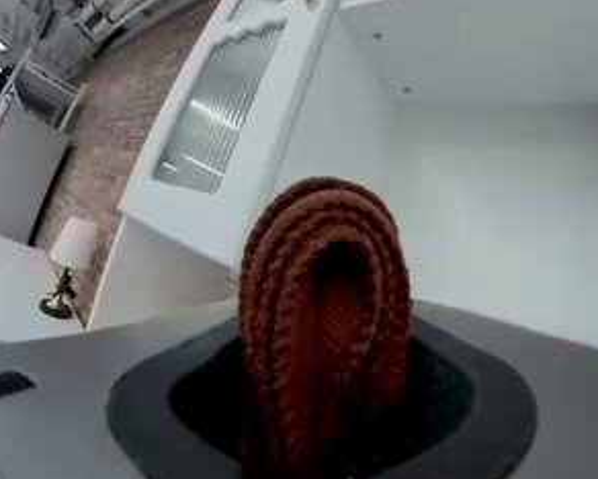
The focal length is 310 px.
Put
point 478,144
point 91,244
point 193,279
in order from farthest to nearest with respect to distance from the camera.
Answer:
1. point 91,244
2. point 193,279
3. point 478,144

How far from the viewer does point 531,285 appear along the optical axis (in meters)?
0.34

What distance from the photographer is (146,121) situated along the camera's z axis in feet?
4.37

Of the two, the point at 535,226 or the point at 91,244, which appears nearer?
the point at 535,226

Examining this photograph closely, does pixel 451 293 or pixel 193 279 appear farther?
pixel 193 279

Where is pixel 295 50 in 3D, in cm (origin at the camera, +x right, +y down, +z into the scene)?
(-0.6, -20.9, 30.1)

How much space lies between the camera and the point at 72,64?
3.11 meters

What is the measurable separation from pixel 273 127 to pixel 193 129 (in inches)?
6.75

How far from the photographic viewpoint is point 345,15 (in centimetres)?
31.3

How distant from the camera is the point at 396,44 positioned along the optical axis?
34.0 cm

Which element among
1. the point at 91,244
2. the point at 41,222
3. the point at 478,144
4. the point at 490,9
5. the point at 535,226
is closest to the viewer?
the point at 490,9

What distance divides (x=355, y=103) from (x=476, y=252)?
0.863ft

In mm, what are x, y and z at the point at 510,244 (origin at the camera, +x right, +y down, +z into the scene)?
(276, 21, 366)

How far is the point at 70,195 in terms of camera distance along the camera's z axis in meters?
1.74

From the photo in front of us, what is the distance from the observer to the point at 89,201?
150.0 centimetres

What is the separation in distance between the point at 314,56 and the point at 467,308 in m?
0.37

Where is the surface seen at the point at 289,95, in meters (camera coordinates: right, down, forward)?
(-0.011, -0.144, 0.289)

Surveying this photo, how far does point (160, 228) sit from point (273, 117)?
0.19 meters

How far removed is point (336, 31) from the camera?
0.32m

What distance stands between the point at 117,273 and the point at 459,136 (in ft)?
1.92

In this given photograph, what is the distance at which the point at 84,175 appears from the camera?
1.66 metres

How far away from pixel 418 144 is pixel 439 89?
0.314 feet

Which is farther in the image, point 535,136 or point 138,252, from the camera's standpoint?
point 138,252
